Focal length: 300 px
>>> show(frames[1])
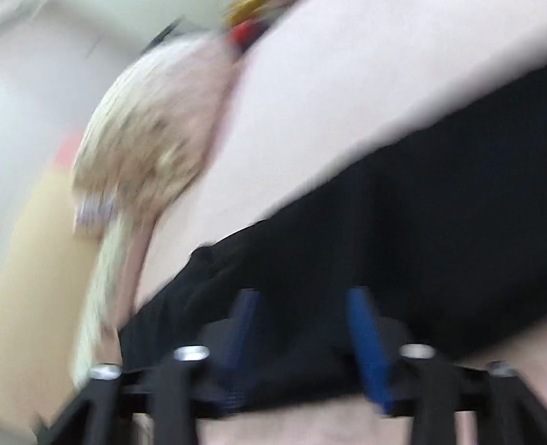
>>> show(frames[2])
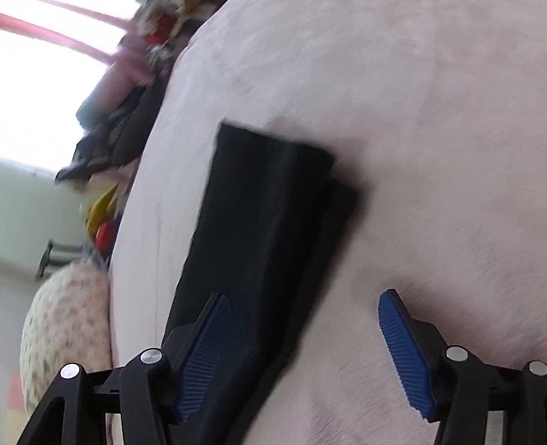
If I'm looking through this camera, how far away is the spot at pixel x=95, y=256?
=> 161.7 cm.
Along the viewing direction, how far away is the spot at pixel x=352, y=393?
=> 11.0 cm.
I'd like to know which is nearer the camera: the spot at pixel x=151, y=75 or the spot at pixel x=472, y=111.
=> The spot at pixel x=472, y=111.
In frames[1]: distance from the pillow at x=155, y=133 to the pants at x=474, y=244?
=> 67.7 cm.
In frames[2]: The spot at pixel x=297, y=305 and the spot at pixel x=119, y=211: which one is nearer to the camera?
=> The spot at pixel x=297, y=305.
